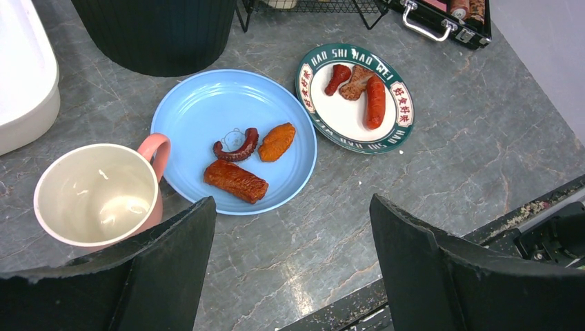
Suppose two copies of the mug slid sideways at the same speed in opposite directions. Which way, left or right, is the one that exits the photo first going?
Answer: left
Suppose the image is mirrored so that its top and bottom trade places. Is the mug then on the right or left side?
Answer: left
